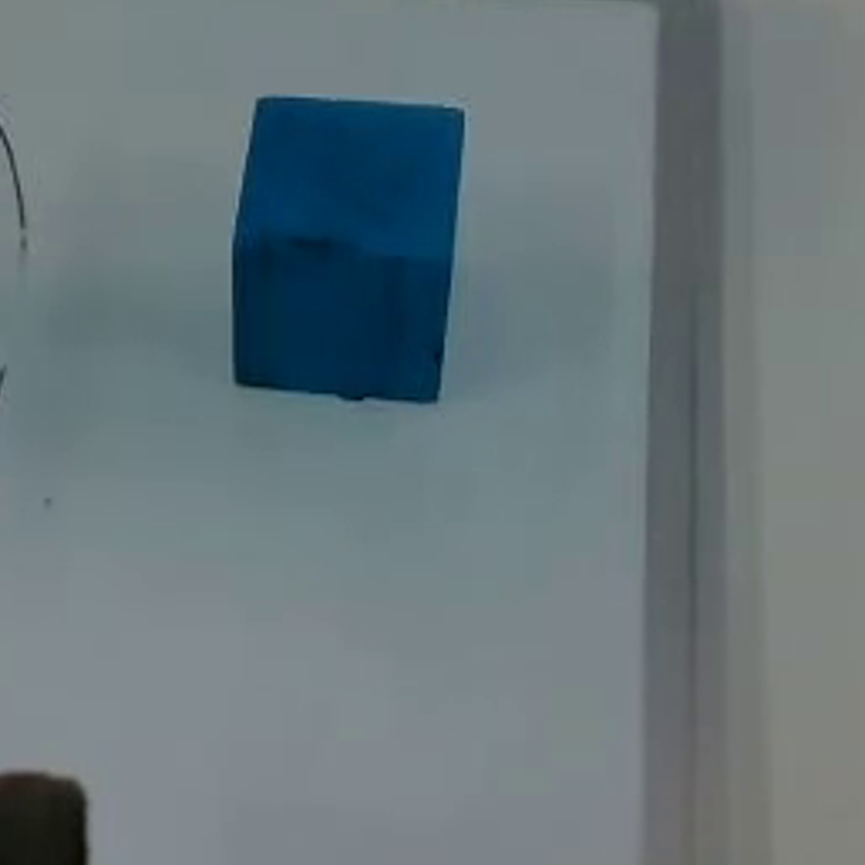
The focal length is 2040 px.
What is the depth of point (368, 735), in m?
0.420
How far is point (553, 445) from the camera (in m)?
0.466
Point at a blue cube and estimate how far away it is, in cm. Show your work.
Location: (351, 183)
Endpoints: (332, 391), (355, 103)
Size in pixels = √((355 − 332)² + (391 − 103)²) = 289 px
Actual size ≈ 6.7 cm
Depth = focal length × actual size / size in pixels = 2040 × 6.7 / 289 = 47.3 cm
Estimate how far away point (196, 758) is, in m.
0.419
